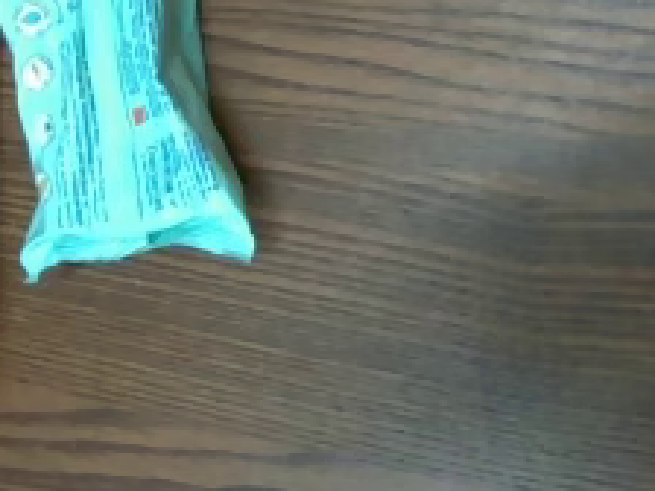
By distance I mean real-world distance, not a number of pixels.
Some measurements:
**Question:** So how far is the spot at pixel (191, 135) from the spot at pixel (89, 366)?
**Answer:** ~105 mm.

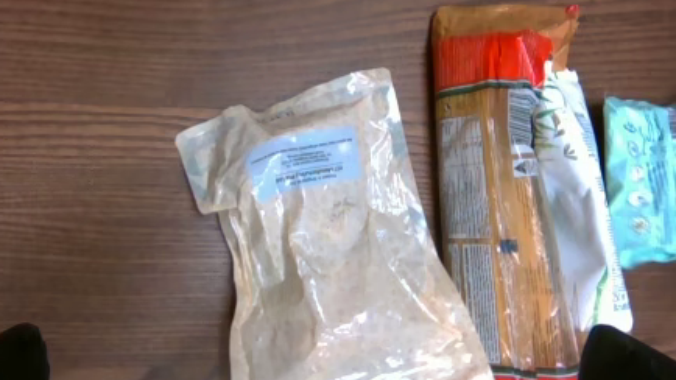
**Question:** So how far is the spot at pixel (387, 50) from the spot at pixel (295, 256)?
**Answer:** ~166 mm.

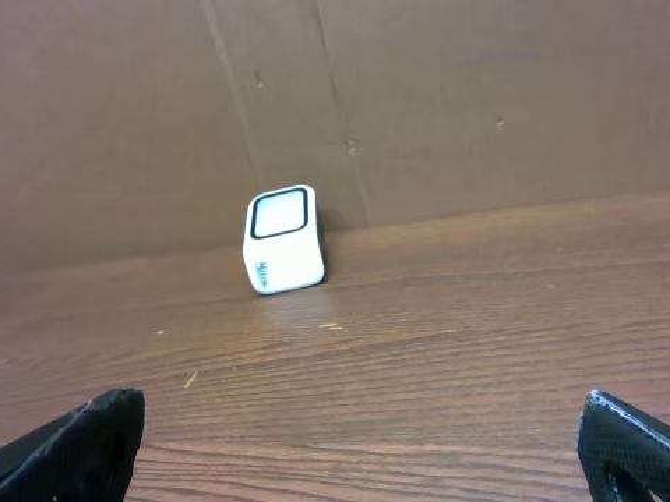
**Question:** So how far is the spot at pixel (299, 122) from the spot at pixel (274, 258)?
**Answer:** ~206 mm.

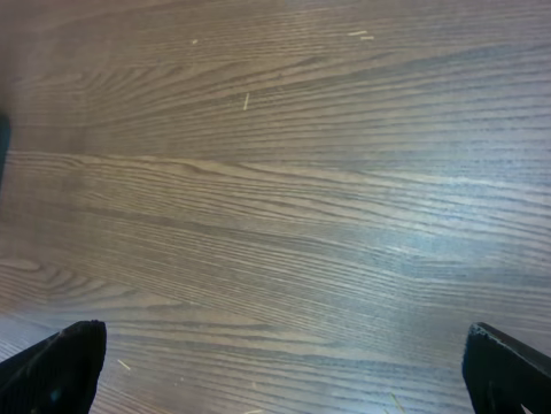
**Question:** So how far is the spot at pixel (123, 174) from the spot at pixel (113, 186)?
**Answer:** ~23 mm.

